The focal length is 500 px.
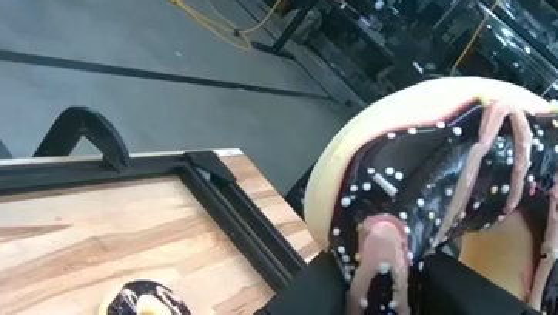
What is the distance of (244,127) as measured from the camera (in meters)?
3.44

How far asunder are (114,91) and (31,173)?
2311 mm

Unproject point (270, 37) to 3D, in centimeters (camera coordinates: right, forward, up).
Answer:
(-7.0, 523.3, 122.3)

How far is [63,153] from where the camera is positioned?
0.61 m

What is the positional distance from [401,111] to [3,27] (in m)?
2.82

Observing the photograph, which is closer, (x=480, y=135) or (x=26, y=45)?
(x=480, y=135)

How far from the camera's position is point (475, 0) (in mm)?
4221

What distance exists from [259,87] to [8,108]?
2425 mm

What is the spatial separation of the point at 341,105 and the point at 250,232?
4.77 meters

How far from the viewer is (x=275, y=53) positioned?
5336mm

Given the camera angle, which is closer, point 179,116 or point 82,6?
point 179,116

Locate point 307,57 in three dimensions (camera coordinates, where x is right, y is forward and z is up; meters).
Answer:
(0.309, 5.201, 1.021)

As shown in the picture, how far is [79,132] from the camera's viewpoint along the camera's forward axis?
1.974 ft

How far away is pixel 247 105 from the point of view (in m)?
3.80

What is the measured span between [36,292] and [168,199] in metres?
0.23

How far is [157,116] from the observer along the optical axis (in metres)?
2.81

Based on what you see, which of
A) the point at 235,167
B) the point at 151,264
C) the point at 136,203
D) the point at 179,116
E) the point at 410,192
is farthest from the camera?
the point at 179,116

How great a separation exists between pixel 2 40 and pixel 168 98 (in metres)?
0.89

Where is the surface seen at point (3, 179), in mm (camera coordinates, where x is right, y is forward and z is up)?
(-251, 488, -21)

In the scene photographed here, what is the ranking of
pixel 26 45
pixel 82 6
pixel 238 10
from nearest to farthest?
pixel 26 45
pixel 82 6
pixel 238 10

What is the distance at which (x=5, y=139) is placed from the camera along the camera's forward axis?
6.350ft

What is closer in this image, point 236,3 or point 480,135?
point 480,135

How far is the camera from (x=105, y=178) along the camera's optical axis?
22.95 inches
